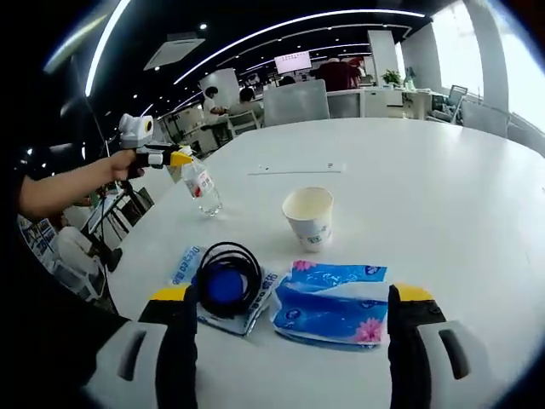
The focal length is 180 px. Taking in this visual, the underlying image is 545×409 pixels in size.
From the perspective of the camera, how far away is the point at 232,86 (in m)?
4.350

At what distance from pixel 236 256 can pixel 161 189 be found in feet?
6.938

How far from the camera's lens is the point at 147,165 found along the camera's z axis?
28.5cm

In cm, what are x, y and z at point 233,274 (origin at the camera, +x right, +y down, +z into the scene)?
(-9.1, 11.4, 27.8)

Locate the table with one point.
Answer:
(443, 196)

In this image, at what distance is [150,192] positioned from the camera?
5.450 ft

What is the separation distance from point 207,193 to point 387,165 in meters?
0.474

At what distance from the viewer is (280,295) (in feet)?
0.653

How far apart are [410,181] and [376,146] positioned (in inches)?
8.80

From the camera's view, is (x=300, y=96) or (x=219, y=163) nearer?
(x=219, y=163)

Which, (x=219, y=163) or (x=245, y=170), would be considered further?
(x=219, y=163)

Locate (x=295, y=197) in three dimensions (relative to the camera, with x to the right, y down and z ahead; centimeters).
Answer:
(1.1, -1.5, 27.3)

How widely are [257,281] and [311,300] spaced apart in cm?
9.4

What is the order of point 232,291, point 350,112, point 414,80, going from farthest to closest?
1. point 414,80
2. point 350,112
3. point 232,291

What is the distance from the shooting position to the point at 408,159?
1.408 ft

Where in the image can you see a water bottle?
[203, 189]

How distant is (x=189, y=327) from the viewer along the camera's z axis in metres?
0.061

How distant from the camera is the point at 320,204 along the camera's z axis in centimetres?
26.2

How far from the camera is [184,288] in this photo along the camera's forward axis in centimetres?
8.8
